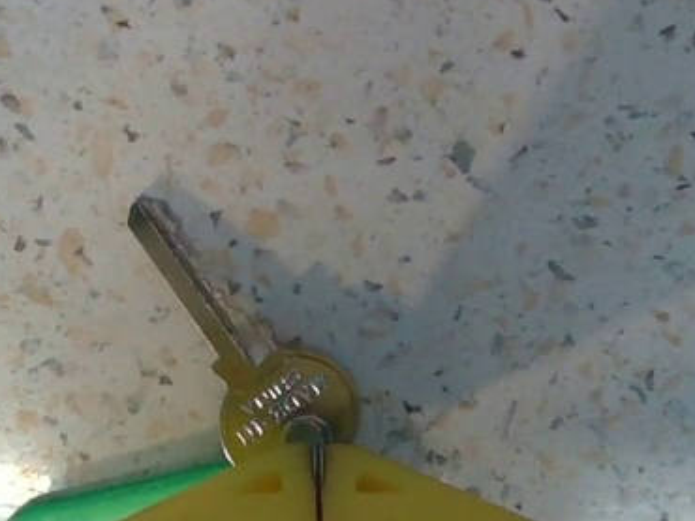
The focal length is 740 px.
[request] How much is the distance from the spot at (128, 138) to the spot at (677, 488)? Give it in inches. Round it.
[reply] Somewhere around 4in.
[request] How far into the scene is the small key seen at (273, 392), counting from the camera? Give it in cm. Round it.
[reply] Somewhere near 10cm.
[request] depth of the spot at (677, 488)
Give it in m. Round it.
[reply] It's 0.11m away.
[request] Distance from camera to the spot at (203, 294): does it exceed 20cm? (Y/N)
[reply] N
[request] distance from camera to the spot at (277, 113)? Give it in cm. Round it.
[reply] Looks like 9cm.
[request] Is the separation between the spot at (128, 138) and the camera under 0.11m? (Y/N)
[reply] Y
